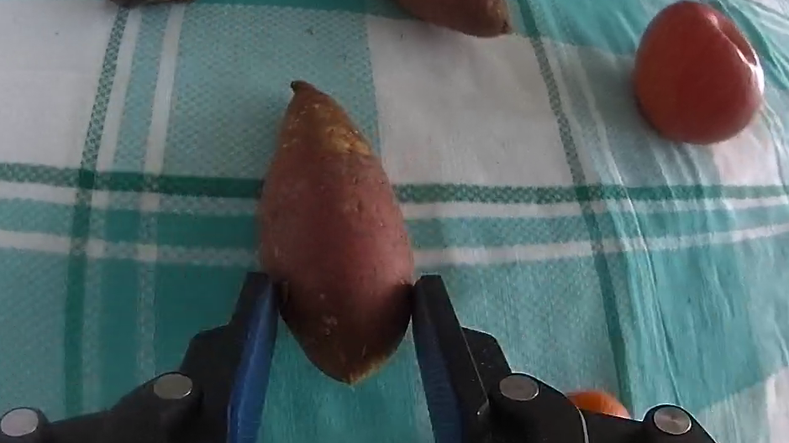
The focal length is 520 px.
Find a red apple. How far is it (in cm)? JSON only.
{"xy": [699, 75], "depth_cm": 18.1}
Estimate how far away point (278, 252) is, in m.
0.12
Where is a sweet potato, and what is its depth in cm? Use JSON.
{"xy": [335, 249], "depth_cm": 11.7}
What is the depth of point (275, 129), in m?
0.17
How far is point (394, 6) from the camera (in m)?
0.21
